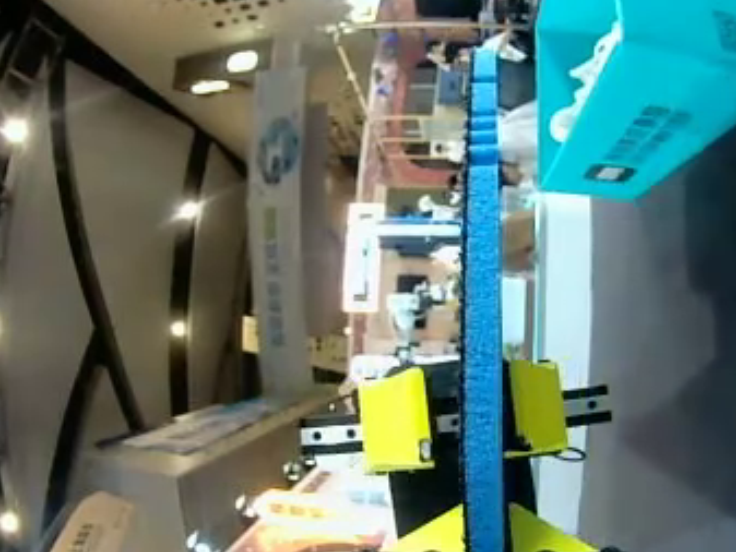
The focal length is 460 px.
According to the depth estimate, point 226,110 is 6.9 metres from the camera.
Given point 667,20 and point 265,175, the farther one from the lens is point 265,175.
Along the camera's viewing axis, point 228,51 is 6.1 metres out.
